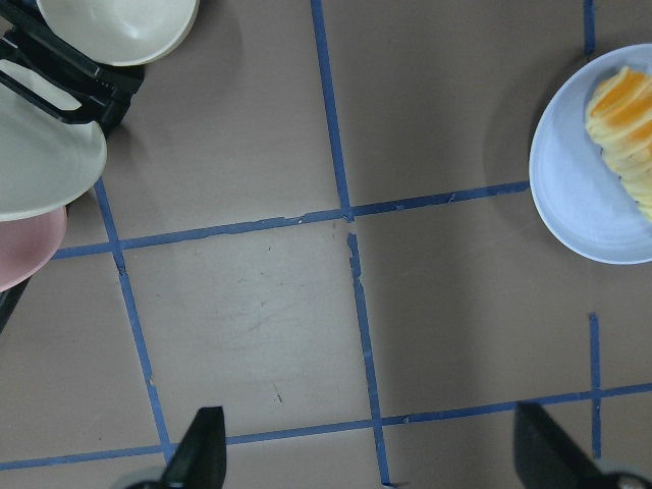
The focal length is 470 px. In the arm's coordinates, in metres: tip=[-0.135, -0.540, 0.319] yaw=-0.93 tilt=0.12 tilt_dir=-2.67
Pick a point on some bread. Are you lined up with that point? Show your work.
Bread: at (618, 109)
Going straight down, the gripper lands at: (347, 231)
Gap right in the picture ≈ 0.231 m
Gap up in the picture ≈ 0.114 m
Picture right, in the arm's axes = (cos(yaw), sin(yaw)) = (cos(-0.93), sin(-0.93)) = (0.598, -0.802)
Picture up, in the arm's axes = (-sin(yaw), cos(yaw)) = (0.802, 0.598)
Move = gap right × picture right + gap up × picture up = 0.231 × (0.598, -0.802) + 0.114 × (0.802, 0.598) = (0.230, -0.117) m
Goal = tip + move = (-0.135, -0.540) + (0.230, -0.117) = (0.095, -0.657) m
Distance to move = √(0.230² + (-0.117)²) = 0.258 m
Lined up (within 0.02 m)? 0.258 ≥ 0.02, so no
